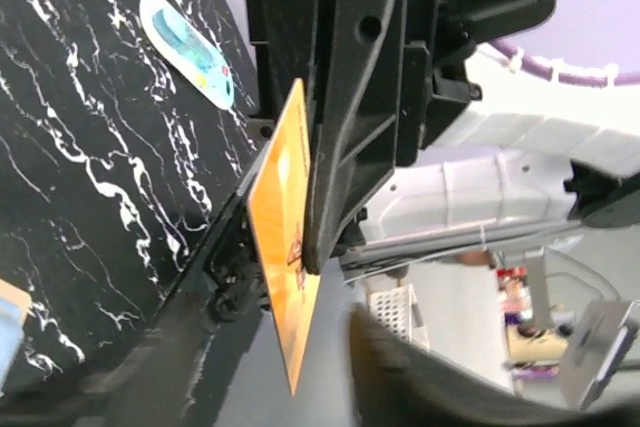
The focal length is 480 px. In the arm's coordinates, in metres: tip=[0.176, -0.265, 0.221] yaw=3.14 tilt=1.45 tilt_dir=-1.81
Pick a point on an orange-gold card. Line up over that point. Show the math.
Orange-gold card: at (278, 194)
Spot straight below the gripper: (266, 304)
Offset right in the picture ≈ -0.033 m (measured in the arm's xy plane; from this camera angle, the point appears right of the landing spot)
Offset up in the picture ≈ 0.016 m
Picture right, in the arm's axes = (cos(yaw), sin(yaw)) = (cos(3.14), sin(3.14)) = (-1.000, 0.002)
Picture up, in the arm's axes = (-sin(yaw), cos(yaw)) = (-0.002, -1.000)
Move = offset right * picture right + offset up * picture up = -0.033 * (-1.000, 0.002) + 0.016 * (-0.002, -1.000) = (0.033, -0.016) m
Target = tip + move = (0.176, -0.265) + (0.033, -0.016) = (0.209, -0.281) m
Distance to move = sqrt(0.033^2 + (-0.016)^2) = 0.037 m
Lined up to begin with (within 0.02 m)? 0.037 >= 0.02, so no
